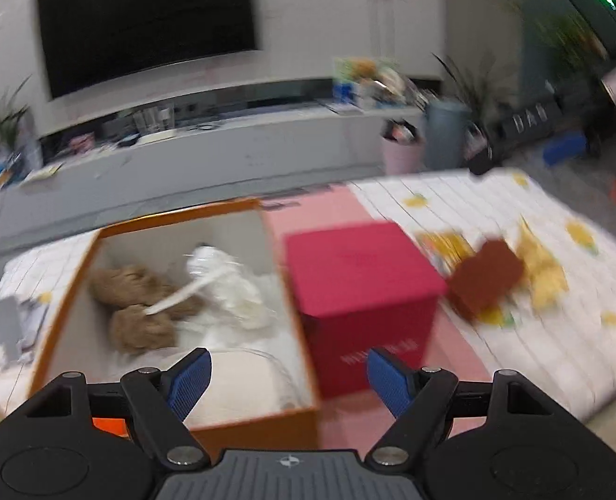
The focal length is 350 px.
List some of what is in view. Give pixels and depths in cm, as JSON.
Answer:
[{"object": "brown box", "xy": [486, 281], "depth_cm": 36.8}, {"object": "grey phone stand", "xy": [9, 328], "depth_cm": 31.8}, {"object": "orange-rimmed open box", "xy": [175, 223], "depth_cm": 39.7}, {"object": "brown plush", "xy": [137, 298], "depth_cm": 34.8}, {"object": "magenta box", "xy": [362, 295], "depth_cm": 24.8}]

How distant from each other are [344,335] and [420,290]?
0.07 metres

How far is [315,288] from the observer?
25.7 cm

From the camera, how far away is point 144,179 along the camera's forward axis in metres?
1.61

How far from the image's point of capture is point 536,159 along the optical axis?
205.2cm

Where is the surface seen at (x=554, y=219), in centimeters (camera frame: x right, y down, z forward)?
(48.7, -6.7, 56.1)

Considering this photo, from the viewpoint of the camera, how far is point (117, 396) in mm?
79

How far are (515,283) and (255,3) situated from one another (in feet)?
5.65

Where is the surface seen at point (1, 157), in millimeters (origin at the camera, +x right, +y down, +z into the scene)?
(-1791, -592, 1408)

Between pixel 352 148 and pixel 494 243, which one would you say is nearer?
pixel 494 243

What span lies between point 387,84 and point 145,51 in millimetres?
1310

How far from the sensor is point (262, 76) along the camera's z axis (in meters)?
1.72

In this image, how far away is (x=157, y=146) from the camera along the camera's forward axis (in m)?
1.54

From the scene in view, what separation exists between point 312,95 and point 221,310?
1751 mm

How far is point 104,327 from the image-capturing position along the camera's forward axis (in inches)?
13.23

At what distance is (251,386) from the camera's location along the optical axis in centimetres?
30.5

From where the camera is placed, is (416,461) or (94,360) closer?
(416,461)

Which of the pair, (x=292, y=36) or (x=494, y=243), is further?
(x=292, y=36)
